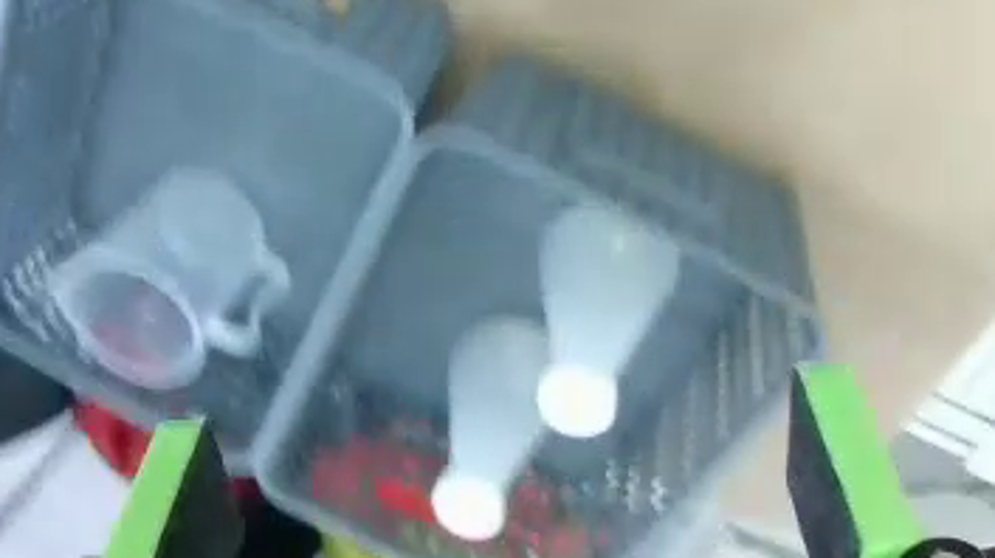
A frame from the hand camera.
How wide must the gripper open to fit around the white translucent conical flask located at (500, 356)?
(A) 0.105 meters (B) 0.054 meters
(B) 0.054 meters
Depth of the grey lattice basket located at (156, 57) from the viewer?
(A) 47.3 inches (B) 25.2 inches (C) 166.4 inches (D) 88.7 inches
(B) 25.2 inches
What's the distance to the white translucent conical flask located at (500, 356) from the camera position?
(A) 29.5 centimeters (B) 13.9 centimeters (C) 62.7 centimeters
(C) 62.7 centimeters
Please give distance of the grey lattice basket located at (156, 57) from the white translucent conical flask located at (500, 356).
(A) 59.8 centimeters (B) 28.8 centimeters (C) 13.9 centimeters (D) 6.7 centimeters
(B) 28.8 centimeters
